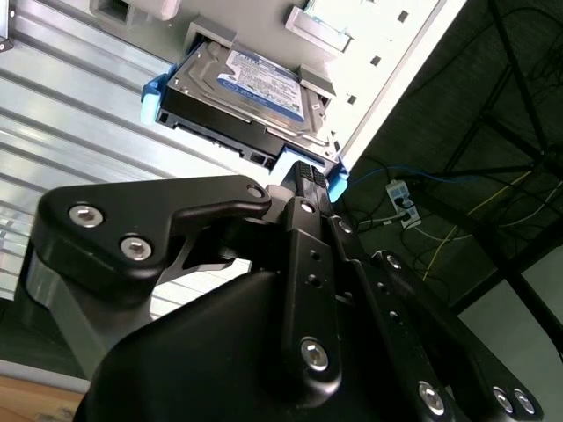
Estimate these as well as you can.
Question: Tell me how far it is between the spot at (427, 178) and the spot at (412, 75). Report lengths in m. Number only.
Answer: 1.087

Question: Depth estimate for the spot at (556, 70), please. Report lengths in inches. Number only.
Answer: 43.2

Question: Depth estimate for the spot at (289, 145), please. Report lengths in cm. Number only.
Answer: 19.2

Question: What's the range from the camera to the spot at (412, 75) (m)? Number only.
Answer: 0.320

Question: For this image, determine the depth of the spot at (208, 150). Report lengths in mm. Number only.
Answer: 364

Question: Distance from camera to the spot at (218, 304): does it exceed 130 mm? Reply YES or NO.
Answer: NO.

